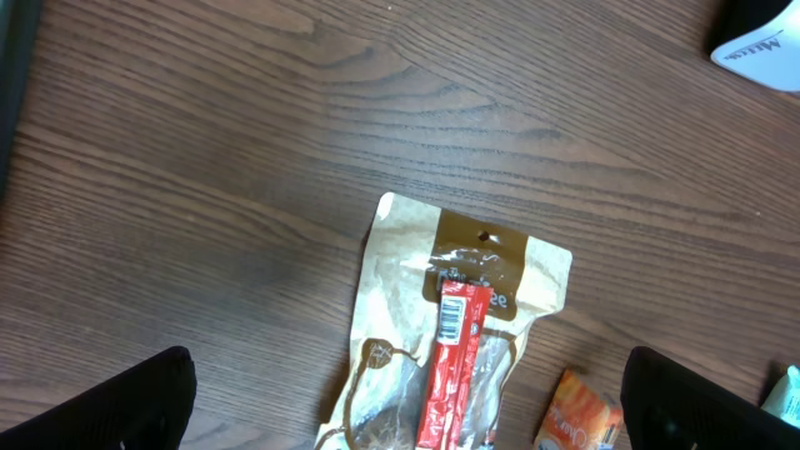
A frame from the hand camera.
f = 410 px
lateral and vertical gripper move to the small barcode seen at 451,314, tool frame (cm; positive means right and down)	3.3, 9.5
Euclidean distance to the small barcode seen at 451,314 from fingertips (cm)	17.3
